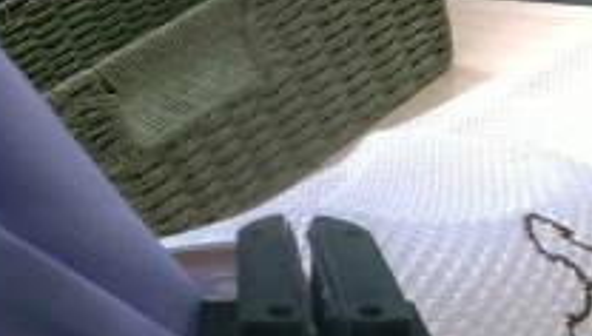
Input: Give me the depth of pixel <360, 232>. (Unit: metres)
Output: Approximately 0.111m
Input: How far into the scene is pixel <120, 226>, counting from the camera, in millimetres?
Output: Approximately 96mm
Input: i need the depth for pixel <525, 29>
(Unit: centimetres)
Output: Approximately 45.7cm
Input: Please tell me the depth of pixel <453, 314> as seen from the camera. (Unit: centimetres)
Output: Approximately 17.3cm
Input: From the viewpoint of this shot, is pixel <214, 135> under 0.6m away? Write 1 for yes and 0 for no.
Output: 1
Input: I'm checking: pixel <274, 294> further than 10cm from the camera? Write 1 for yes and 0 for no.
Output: 0
